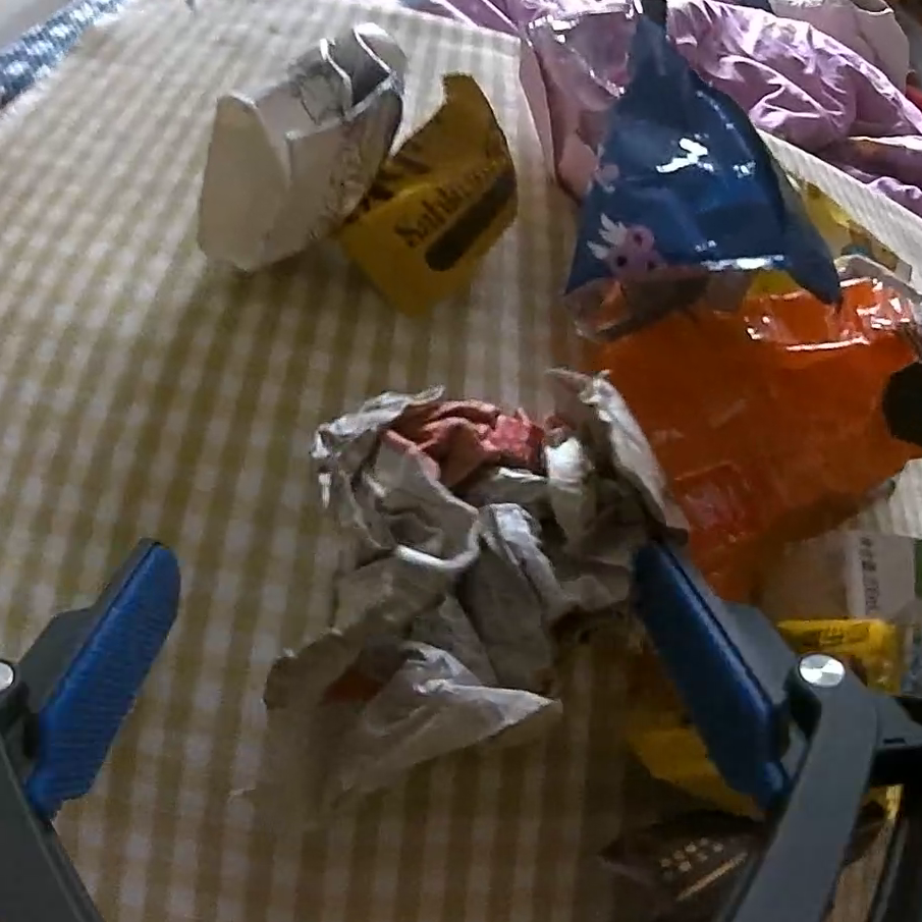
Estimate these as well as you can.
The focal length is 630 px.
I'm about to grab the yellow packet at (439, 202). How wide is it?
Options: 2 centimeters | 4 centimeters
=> 4 centimeters
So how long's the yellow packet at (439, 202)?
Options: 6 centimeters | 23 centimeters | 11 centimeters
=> 6 centimeters
